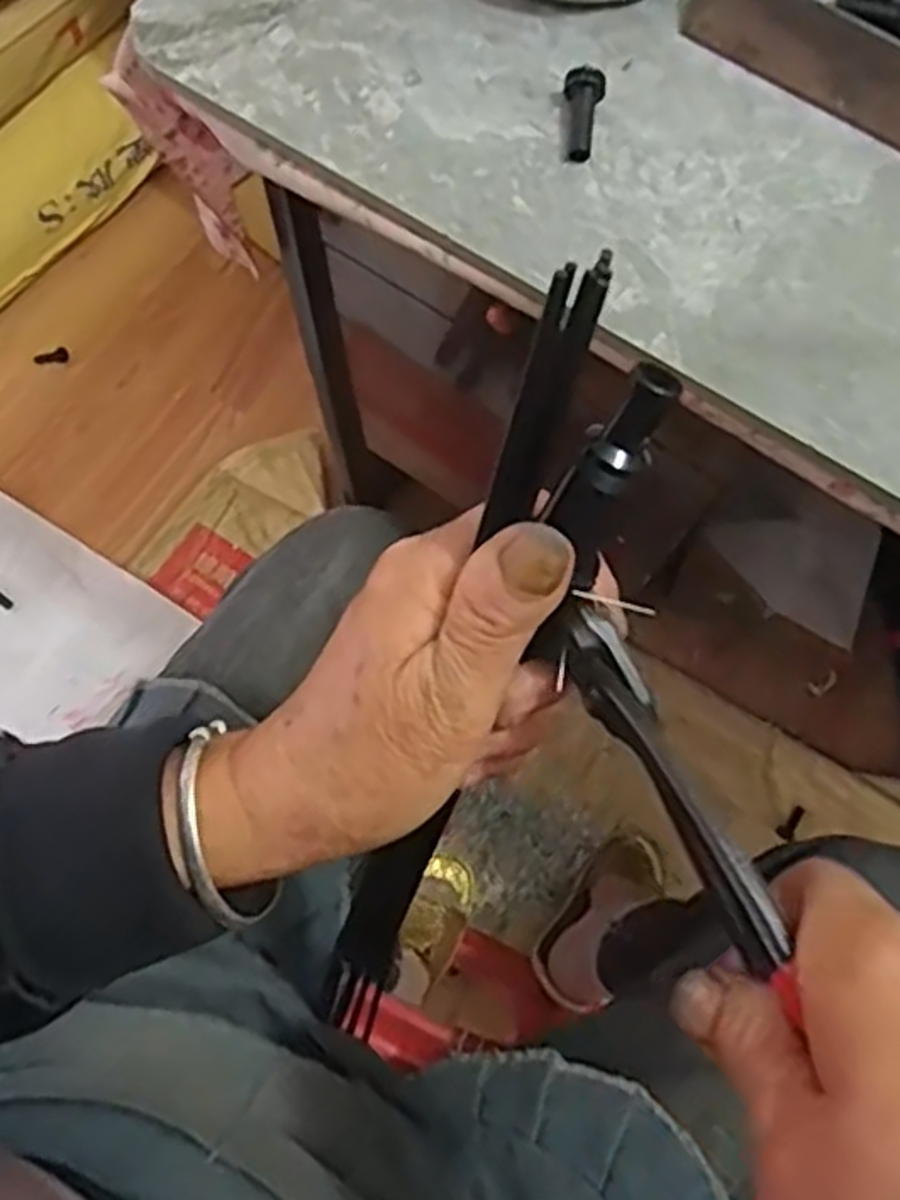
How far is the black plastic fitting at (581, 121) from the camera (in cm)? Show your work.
Edge pixels: (589, 66), (569, 163)
Physical size: about 4.2 cm
Size in pixels = sqrt((589 - 569)^2 + (163 - 66)^2) = 99 px
Focal length: about 980 px
Distance from the camera = focal length * physical size / size in pixels = 980 * 4.2 / 99 = 41.6 cm
